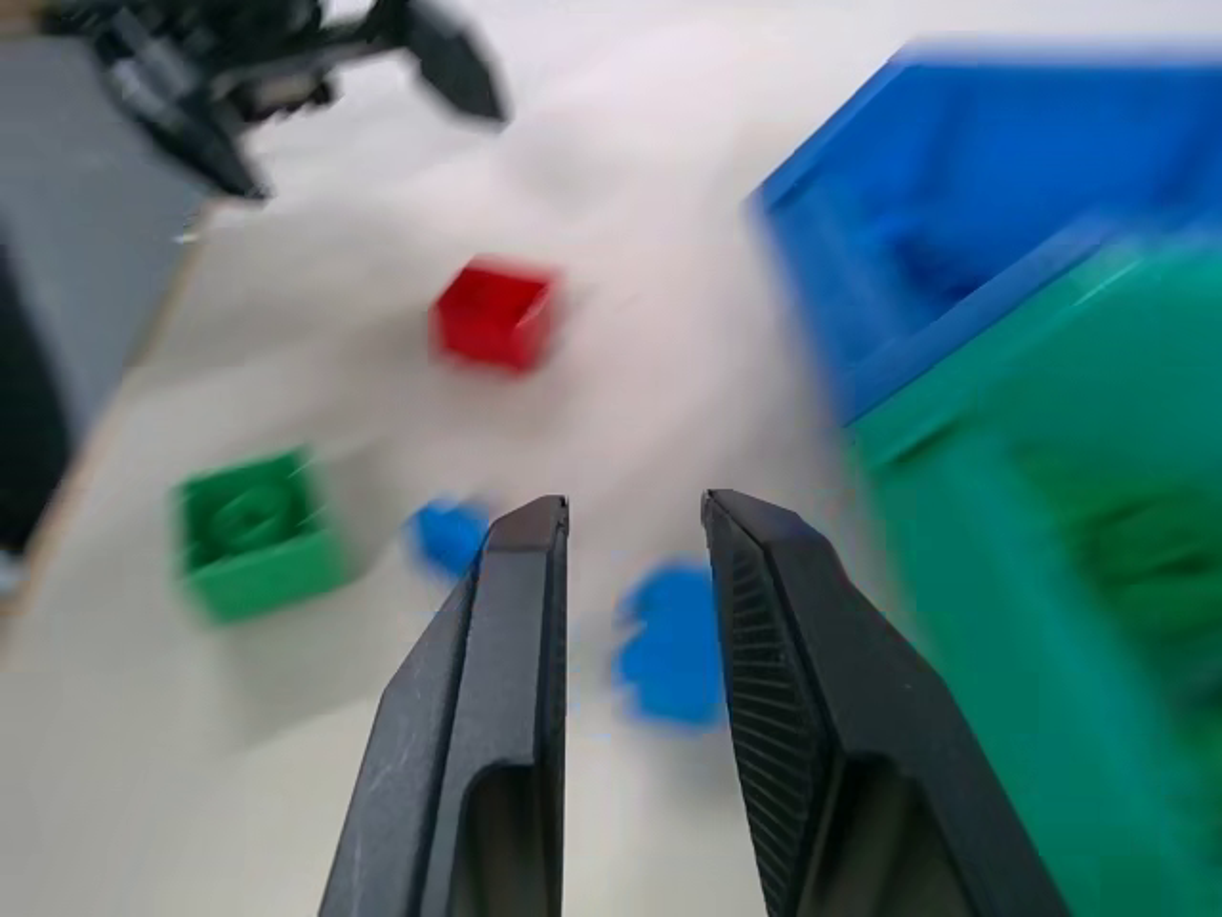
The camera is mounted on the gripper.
(1) Suppose the blue block at (x=913, y=214) is rotated so it points at the red block at (x=493, y=316). Does it then point left or right in the camera's view?
Solution: Left
(2) If a robot misplaced the red block at (x=493, y=316) onto the blue block at (x=913, y=214)'s location, which direction in the image fixes it, left or right?
Solution: Left
